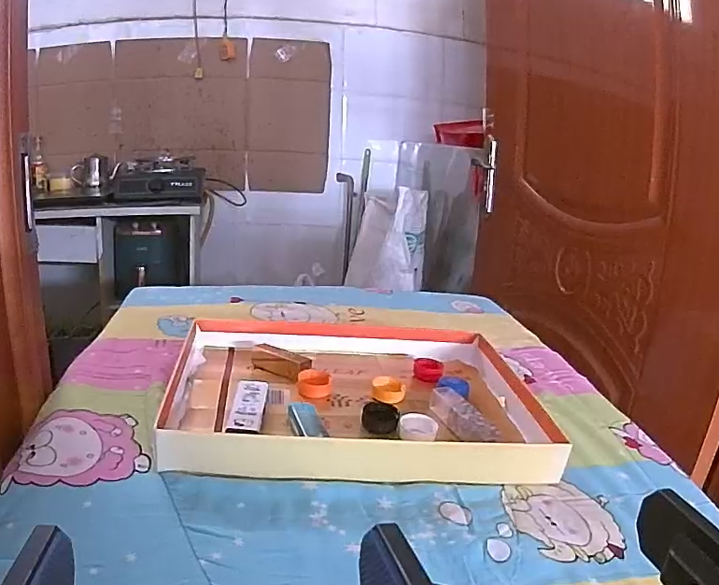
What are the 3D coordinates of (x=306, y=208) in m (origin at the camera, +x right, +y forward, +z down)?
(-0.212, 2.389, -0.351)

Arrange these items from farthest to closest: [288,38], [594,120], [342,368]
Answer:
1. [288,38]
2. [594,120]
3. [342,368]

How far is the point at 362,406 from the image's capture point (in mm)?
473

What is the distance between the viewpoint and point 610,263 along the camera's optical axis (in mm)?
922

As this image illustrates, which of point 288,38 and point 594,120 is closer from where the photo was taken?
point 594,120

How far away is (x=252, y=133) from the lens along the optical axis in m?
2.306

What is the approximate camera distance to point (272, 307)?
0.727 m

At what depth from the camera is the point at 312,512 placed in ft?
1.089

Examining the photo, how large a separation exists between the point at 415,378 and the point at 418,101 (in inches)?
83.16

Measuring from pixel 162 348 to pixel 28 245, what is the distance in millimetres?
194

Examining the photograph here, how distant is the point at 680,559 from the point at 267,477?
29.5cm

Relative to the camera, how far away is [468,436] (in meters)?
0.433

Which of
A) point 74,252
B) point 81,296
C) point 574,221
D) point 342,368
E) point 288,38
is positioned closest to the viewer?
point 342,368

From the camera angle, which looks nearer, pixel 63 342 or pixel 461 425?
pixel 461 425

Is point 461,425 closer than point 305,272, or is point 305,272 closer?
point 461,425

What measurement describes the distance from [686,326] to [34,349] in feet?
2.666

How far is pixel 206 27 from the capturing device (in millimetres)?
2152

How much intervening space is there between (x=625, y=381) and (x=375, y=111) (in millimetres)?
1812

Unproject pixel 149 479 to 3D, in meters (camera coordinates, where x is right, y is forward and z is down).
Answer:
(-0.135, 0.341, 0.122)

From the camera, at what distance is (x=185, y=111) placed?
221.9 cm

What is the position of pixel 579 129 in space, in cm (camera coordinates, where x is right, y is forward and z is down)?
(42.0, 98.9, -30.9)

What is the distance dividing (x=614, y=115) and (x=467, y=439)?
70.9 cm

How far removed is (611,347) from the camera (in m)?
0.913
